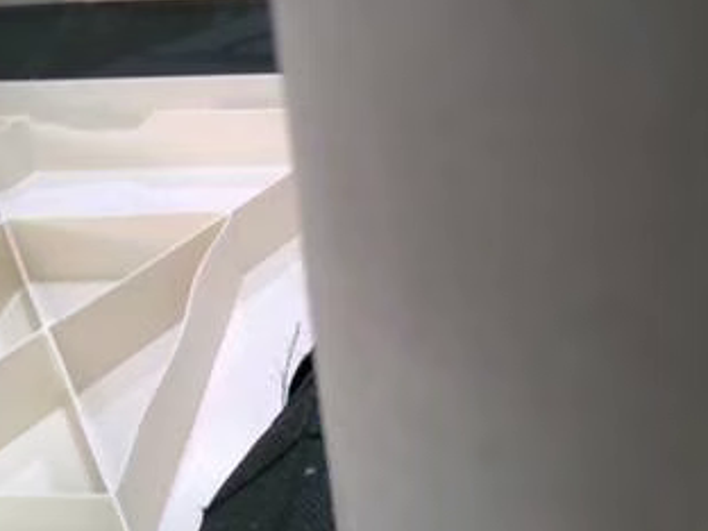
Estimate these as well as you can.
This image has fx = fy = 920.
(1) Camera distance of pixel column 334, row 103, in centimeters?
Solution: The depth is 5 centimeters.
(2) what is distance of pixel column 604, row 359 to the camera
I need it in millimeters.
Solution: Somewhere near 48 millimeters.
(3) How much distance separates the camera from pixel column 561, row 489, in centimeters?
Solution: It's about 5 centimeters away.
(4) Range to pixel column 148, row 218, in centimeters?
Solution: It's about 40 centimeters away.
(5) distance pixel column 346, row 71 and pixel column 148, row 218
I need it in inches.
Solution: My estimate is 14 inches.
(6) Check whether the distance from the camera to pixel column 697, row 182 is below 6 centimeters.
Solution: Yes.
